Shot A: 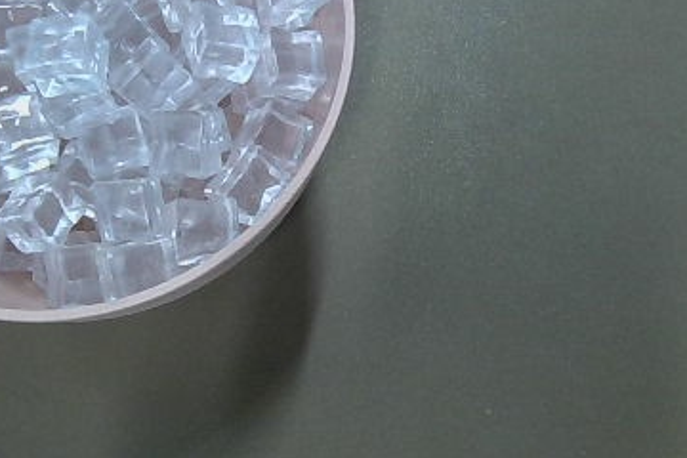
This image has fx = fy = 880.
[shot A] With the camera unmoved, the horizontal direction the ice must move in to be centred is right.
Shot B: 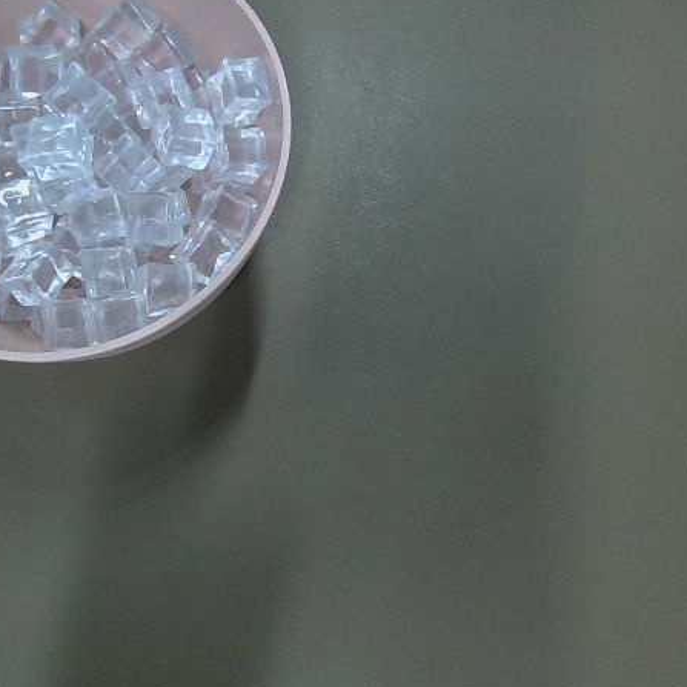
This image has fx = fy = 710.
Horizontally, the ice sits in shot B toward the left.
